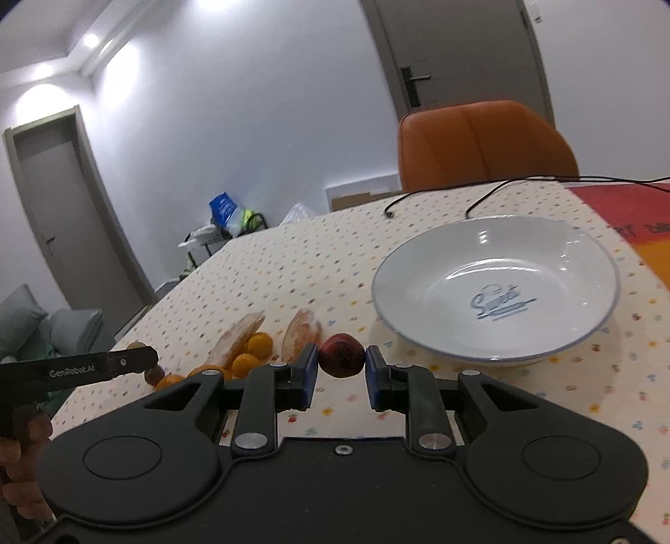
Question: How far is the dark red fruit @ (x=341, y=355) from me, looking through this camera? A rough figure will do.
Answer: Its depth is about 0.13 meters.

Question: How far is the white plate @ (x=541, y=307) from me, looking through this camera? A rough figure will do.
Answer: Its depth is about 0.21 meters.

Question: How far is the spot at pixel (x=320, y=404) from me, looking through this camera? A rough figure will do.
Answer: Its depth is about 0.21 meters.

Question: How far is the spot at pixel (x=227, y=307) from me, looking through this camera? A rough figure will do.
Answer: Its depth is about 0.39 meters.

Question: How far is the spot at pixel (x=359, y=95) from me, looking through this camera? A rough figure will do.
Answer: Its depth is about 1.49 meters.

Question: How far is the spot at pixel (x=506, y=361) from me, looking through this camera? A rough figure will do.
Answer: Its depth is about 0.15 meters.

